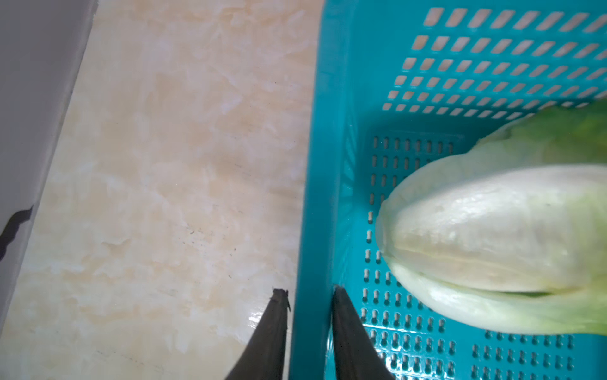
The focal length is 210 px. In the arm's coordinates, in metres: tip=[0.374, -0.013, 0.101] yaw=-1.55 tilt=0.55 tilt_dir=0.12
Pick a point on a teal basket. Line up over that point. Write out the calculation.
Teal basket: at (431, 72)
Where the gripper would land: (304, 303)
Gap right in the image ≈ 0.073 m
Gap up in the image ≈ 0.112 m
Image right, in the arm's axes = (cos(yaw), sin(yaw)) = (cos(-1.55), sin(-1.55)) = (0.021, -1.000)
Image up, in the arm's axes = (-sin(yaw), cos(yaw)) = (1.000, 0.021)
Move = gap right · image right + gap up · image up = 0.073 · (0.021, -1.000) + 0.112 · (1.000, 0.021) = (0.114, -0.071) m
New position = tip + move = (0.374, -0.013) + (0.114, -0.071) = (0.488, -0.084) m
Length of the move = √(0.114² + (-0.071)²) = 0.134 m
Lined up before moving (within 0.02 m)? 0.134 ≥ 0.02, so no
